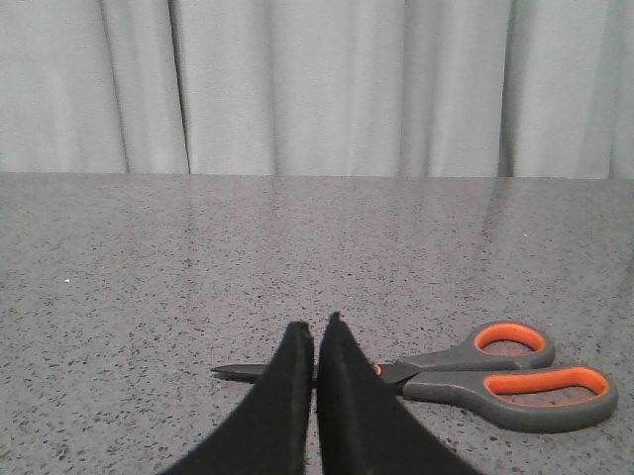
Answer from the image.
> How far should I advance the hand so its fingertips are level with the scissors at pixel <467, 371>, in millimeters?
The scissors at pixel <467, 371>: 109 millimeters.
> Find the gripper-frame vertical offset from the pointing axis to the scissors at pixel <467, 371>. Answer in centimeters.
The gripper should go 8.9 centimeters down.
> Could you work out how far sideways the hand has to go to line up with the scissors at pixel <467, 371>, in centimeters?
About 7.8 centimeters right.
